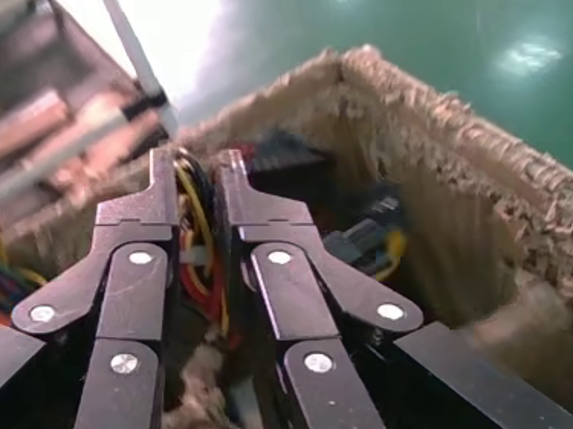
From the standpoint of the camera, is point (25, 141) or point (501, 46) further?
point (501, 46)

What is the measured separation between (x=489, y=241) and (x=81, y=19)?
142.1 cm

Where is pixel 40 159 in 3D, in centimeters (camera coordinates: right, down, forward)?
(-43.6, -9.7, 112.8)

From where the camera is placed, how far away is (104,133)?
43.36 inches

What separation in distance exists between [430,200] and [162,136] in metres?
0.956

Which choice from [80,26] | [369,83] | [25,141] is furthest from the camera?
[80,26]

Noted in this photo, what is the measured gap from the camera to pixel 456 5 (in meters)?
1.949

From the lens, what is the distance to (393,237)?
25.8 cm

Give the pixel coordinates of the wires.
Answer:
(194, 235)

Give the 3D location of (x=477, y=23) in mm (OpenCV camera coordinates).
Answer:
(497, -513, 1875)

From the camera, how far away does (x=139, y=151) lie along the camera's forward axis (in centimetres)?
113.2

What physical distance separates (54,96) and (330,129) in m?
1.167

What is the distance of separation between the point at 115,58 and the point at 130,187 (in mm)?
1134

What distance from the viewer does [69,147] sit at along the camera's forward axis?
43.82 inches

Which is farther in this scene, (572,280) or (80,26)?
(80,26)

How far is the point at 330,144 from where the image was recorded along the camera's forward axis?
0.877ft

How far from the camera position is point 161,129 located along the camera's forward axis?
1.149 metres

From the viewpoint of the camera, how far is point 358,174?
0.271 metres
